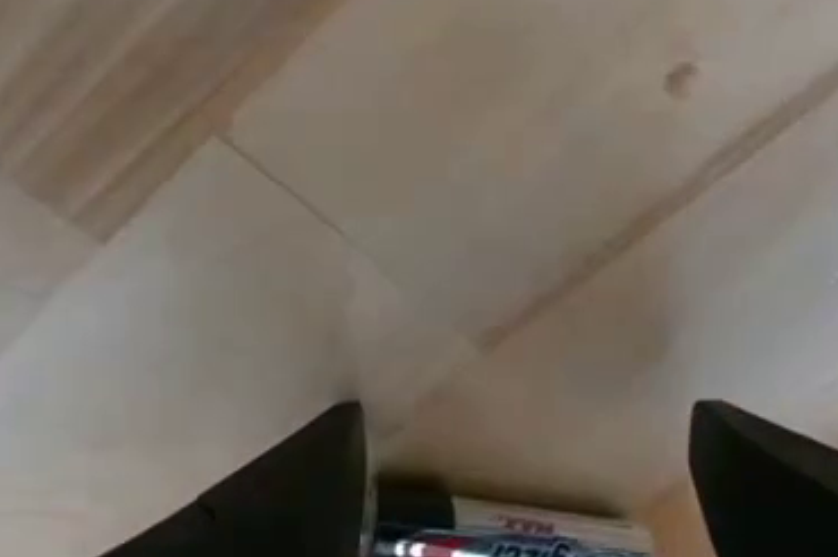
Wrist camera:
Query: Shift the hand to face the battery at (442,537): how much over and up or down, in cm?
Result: left by 1.2; down by 1.7
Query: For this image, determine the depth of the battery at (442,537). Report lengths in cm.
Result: 11.2
